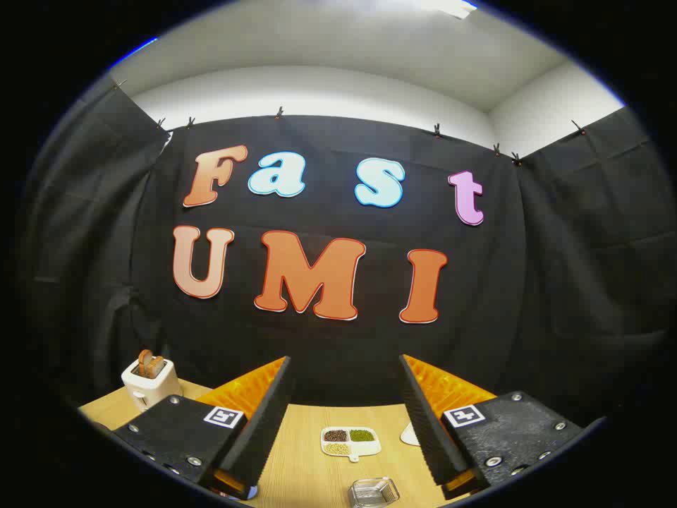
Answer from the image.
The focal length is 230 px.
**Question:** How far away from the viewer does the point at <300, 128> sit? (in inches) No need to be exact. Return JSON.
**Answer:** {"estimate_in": 33}

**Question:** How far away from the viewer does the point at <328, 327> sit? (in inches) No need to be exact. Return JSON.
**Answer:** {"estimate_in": 30}

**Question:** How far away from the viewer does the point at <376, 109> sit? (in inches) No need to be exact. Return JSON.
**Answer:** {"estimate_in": 45}

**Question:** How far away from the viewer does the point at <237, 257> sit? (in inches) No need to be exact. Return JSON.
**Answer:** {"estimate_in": 31}

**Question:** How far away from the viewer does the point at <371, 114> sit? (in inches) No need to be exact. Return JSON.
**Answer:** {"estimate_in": 45}

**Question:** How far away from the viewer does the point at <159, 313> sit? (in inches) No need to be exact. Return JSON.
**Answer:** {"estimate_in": 30}

